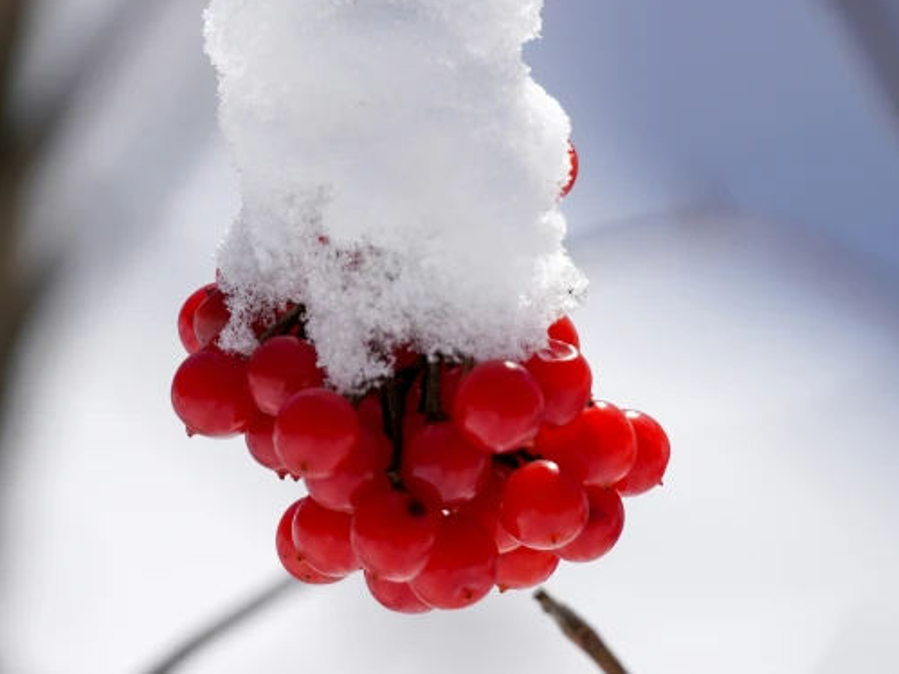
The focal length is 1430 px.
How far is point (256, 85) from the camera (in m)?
0.153
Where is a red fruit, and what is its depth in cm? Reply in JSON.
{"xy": [458, 566], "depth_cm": 14.5}
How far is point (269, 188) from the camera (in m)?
0.152
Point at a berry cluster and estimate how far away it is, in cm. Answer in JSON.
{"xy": [424, 458], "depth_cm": 14.4}
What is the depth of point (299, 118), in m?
0.152
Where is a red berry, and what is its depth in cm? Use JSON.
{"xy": [591, 444], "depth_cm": 15.1}
